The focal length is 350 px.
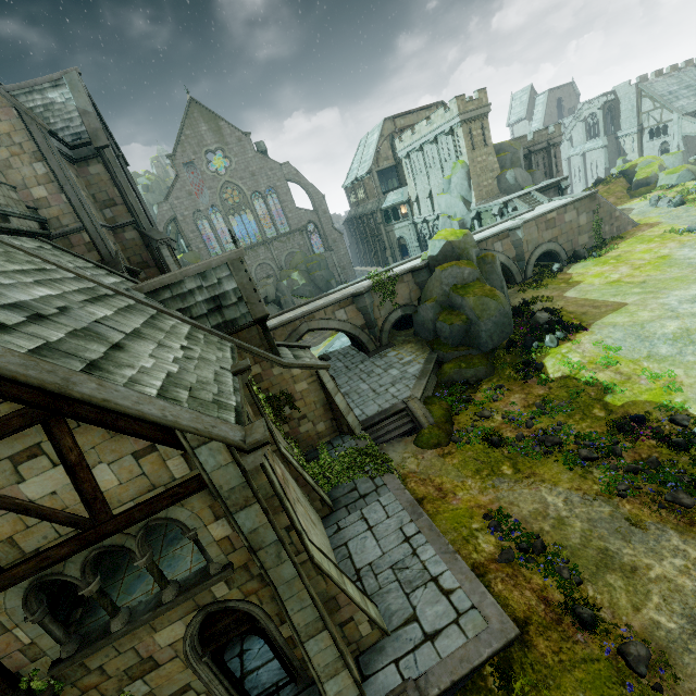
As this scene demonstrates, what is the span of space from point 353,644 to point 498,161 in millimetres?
44888

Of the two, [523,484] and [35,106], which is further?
[35,106]

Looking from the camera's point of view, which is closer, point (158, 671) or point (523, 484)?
point (158, 671)

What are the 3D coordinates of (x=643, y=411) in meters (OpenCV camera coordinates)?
(12.20, 2.63, 14.38)

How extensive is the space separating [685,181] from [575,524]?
44.6 meters

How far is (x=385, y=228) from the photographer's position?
53.9 m

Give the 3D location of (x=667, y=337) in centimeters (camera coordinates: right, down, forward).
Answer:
(1538, -50, 1677)

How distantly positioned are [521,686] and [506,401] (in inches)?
475

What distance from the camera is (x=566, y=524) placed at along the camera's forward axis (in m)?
11.3

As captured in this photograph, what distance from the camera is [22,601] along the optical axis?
602 cm

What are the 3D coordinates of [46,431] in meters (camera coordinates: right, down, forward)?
(-4.84, 1.33, 5.58)

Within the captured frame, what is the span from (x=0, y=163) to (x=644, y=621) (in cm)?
2824

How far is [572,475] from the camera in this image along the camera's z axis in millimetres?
12859

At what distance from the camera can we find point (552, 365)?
59.8 feet

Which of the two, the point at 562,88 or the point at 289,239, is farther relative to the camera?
the point at 562,88

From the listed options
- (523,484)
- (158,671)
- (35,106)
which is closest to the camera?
(158,671)

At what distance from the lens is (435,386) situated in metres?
21.6

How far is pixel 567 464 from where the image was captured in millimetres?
13164

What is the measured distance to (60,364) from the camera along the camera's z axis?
6.26 meters

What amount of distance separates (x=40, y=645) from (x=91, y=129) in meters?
22.4

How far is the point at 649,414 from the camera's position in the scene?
46.3ft

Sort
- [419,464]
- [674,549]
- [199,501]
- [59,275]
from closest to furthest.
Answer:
[199,501]
[674,549]
[59,275]
[419,464]

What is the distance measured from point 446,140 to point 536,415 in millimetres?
35361
